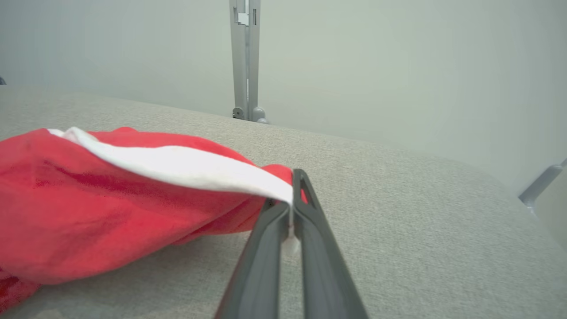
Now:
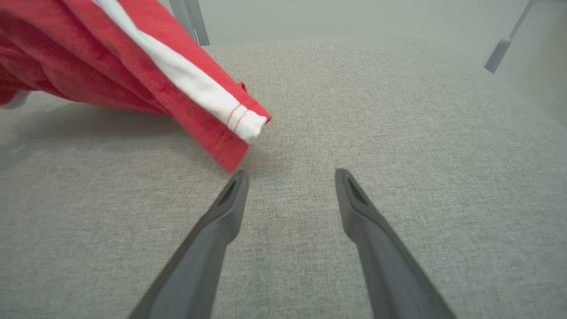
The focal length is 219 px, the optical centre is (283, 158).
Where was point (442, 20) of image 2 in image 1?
[494, 135]
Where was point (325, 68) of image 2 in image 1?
[375, 206]
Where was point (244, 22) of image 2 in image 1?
[294, 93]
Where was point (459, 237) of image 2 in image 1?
out of view
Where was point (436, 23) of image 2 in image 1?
[488, 137]
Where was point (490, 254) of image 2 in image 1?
out of view
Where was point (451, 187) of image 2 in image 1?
out of view
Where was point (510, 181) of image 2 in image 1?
out of view
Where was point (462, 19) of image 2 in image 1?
[515, 139]
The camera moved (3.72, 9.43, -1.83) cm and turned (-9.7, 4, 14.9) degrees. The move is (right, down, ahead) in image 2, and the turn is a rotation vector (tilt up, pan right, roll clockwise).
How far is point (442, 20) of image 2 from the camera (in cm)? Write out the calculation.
Match in image 1: (494, 135)
Lens distortion: too large to triangulate
Depth ≈ 62.7 cm
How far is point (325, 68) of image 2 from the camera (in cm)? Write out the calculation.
Match in image 1: (375, 206)
Lens distortion: small
Without the rotation = (375, 206) rotated by (9.7, -4, -14.9) degrees = (361, 146)
Disparity in y = 146 - 68 = 78 px
Pixels from centre = 146 - 158 = -12 px
Depth = (focal length × move down - pixels from centre × move ahead) / disparity = (219 × 9.43 - (-12) × (-1.83)) / 78 = (2065.17 - 21.96) / 78 = 2043.21 / 78 = 26.2 cm
